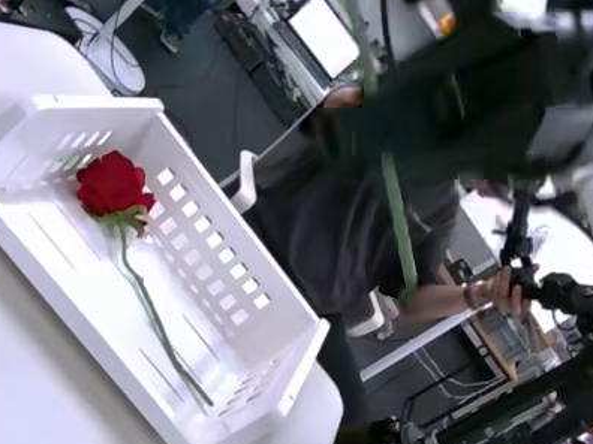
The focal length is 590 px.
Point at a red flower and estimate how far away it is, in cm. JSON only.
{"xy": [114, 181], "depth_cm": 68.4}
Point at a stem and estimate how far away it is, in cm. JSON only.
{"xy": [156, 320], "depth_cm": 66.9}
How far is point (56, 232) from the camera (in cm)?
61.4
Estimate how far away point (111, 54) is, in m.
3.08
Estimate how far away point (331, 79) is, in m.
3.25
